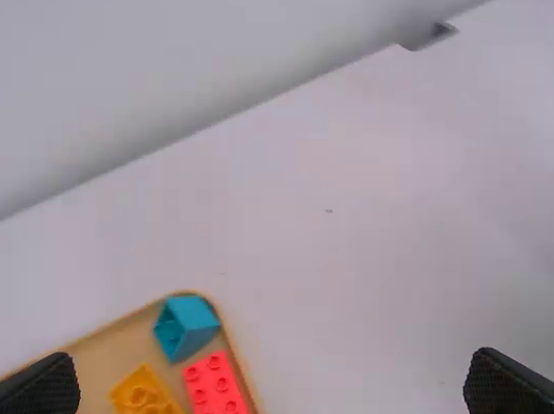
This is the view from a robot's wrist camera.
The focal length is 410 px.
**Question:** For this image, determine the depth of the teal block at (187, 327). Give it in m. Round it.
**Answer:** 0.27 m.

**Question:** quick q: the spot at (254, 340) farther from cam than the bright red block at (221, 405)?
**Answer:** Yes.

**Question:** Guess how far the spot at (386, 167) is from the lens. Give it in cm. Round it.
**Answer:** 37 cm.

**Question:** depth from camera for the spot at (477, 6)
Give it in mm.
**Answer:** 517 mm.

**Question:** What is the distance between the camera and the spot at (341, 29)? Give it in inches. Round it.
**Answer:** 19 in.

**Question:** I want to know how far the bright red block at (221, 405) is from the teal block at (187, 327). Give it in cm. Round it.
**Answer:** 5 cm.

